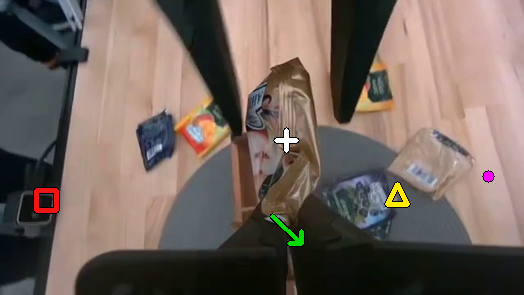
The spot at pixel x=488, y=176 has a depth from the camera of 29.3 cm.
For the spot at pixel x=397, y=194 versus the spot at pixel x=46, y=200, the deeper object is the spot at pixel x=46, y=200.
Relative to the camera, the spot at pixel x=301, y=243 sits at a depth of 7.7 cm.
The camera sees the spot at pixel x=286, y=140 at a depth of 9.5 cm.
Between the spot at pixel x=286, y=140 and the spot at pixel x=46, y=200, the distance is 43.0 cm.
